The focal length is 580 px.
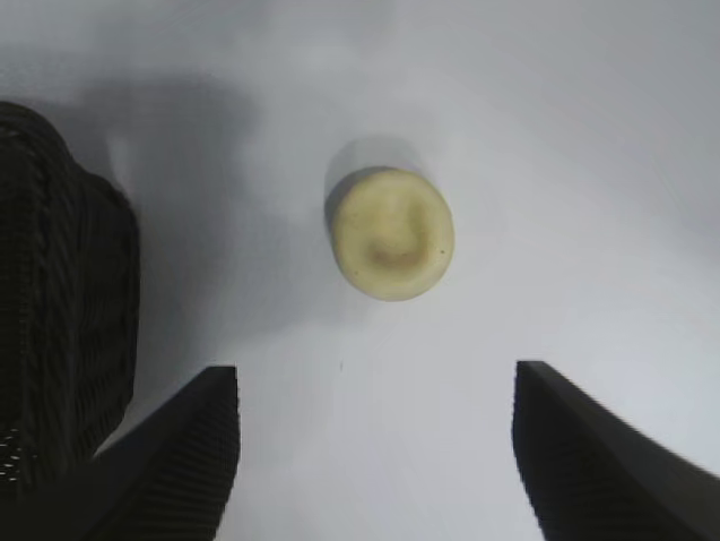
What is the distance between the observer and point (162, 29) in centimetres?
34.0

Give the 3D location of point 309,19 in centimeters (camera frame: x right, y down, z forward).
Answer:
(-2.9, -14.4, 33.1)

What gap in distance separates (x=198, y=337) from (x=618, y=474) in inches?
10.88

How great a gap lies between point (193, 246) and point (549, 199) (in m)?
0.198

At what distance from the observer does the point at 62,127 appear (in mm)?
341

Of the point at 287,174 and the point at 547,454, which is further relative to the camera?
the point at 287,174

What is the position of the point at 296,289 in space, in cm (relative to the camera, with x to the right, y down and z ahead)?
(-3.5, 1.0, 32.1)

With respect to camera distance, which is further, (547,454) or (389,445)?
(389,445)

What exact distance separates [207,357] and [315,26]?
19.7 centimetres

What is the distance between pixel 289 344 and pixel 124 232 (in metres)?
0.102

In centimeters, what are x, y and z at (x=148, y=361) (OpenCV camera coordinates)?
(-11.7, 5.0, 32.6)

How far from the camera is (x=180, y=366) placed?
324 millimetres

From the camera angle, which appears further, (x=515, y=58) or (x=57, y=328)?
(x=515, y=58)

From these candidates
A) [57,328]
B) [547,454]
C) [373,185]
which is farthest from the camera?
[373,185]

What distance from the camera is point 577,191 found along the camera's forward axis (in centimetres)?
30.9

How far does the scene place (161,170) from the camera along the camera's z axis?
1.096ft

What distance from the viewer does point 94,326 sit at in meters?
0.245

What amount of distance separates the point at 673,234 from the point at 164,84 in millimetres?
293

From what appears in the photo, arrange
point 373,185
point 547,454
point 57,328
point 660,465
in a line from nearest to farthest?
point 660,465 → point 547,454 → point 57,328 → point 373,185

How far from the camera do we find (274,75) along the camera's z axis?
1.086ft

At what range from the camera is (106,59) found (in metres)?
0.342

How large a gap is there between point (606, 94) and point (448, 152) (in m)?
0.089

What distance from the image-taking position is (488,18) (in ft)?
1.056
